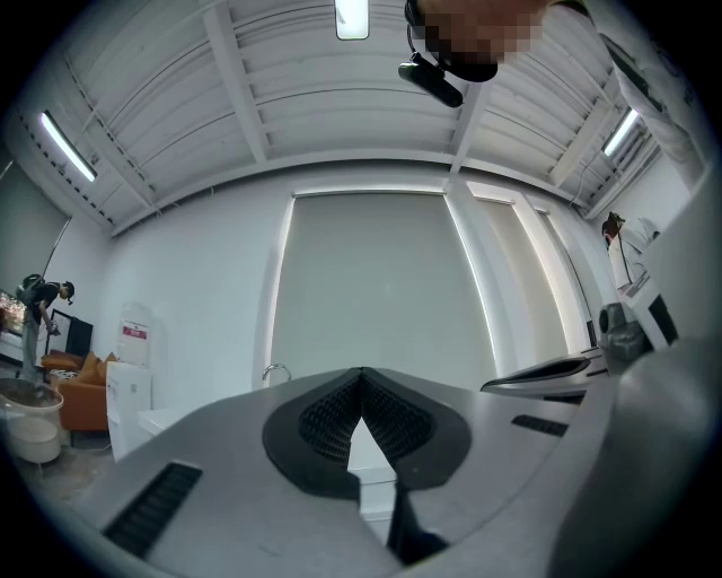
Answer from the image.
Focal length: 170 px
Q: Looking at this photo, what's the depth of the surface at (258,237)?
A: 113 cm
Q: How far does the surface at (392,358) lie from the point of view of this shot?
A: 99 cm
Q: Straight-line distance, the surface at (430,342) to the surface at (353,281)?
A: 65 cm
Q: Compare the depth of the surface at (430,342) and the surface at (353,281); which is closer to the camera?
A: The surface at (430,342)
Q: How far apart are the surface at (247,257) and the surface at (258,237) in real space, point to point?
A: 18 cm
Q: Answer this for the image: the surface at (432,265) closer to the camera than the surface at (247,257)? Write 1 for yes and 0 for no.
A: 0
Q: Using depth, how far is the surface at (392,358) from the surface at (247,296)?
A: 98 cm
